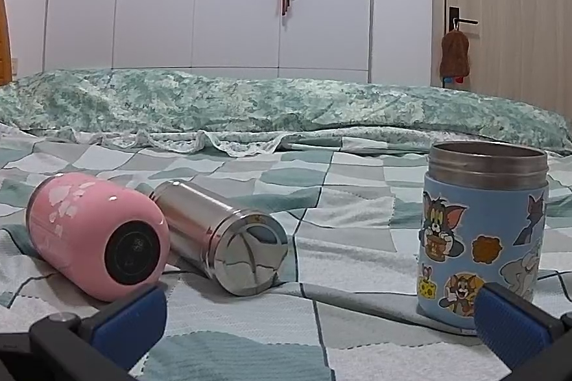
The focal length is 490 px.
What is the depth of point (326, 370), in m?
0.223
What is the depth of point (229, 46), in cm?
220.5
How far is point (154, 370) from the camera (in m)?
0.212
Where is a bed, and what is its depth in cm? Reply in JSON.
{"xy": [0, 274], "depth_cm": 28.2}
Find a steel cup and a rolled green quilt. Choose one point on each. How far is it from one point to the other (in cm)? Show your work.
Steel cup: pixel (224, 235), depth ≈ 31.7 cm
Rolled green quilt: pixel (259, 105), depth ≈ 114.5 cm
Gap in the image plane ≈ 21.0 cm
Depth gap = 114.5 - 31.7 = 82.8 cm
Straight-line distance = √(gap in the image plane² + depth gap²) = √(21.0² + 82.8²) = 85.4 cm
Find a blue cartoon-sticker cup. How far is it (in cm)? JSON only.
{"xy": [483, 242], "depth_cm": 26.0}
